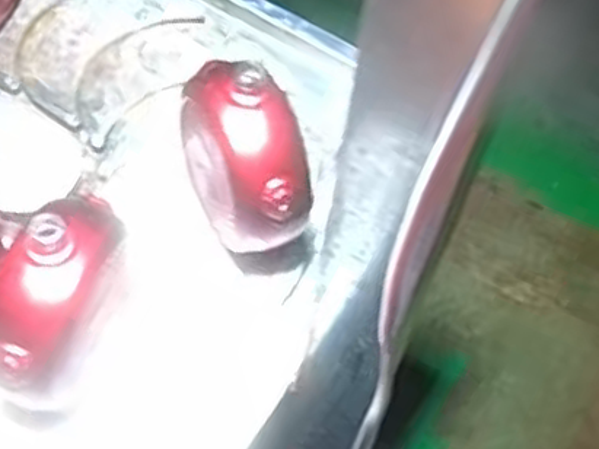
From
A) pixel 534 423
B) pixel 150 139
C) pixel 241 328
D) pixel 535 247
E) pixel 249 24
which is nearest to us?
pixel 241 328

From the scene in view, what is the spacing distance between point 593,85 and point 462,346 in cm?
55.8

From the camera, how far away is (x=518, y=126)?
5.454 ft

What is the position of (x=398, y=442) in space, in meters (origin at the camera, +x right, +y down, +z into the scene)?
(0.141, 0.313, 1.387)

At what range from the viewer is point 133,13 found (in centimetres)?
87.3

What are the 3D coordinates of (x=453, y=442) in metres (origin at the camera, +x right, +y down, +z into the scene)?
(0.221, 0.314, 1.399)

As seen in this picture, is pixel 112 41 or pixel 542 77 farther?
pixel 542 77

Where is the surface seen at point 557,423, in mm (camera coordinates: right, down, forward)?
(373, 290, 1425)

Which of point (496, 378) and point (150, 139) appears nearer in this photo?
point (150, 139)

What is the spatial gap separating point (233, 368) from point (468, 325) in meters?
0.850

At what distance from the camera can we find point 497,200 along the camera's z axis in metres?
1.604

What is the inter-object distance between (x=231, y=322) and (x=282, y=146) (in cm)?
14.3

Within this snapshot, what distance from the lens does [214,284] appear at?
714mm

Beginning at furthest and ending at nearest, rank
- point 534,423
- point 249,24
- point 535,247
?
point 535,247 > point 534,423 > point 249,24

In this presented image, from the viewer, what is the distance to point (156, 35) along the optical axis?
861mm

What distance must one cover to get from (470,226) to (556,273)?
152 millimetres

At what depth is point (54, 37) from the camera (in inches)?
33.51

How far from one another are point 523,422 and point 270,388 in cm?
83.2

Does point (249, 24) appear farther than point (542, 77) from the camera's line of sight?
No

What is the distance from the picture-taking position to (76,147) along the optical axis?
0.787m

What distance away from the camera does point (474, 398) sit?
4.704ft

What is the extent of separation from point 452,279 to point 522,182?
230 millimetres

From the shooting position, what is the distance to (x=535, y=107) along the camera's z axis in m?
1.684
